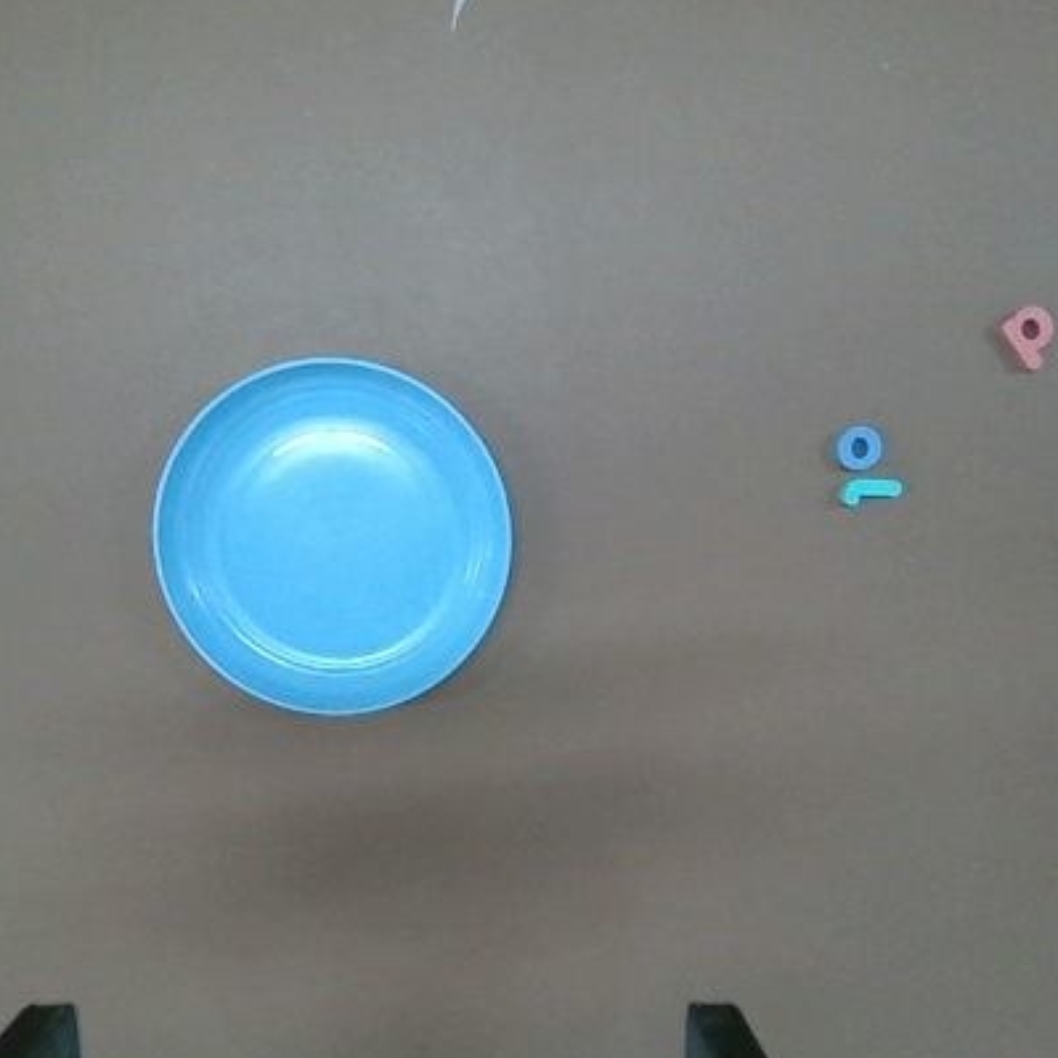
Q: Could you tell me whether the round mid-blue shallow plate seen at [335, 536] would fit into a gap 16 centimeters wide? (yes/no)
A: no
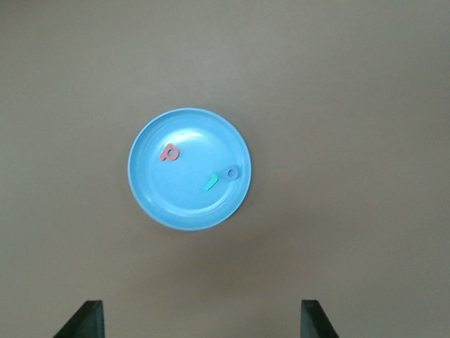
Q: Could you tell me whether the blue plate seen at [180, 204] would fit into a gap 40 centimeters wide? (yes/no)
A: yes
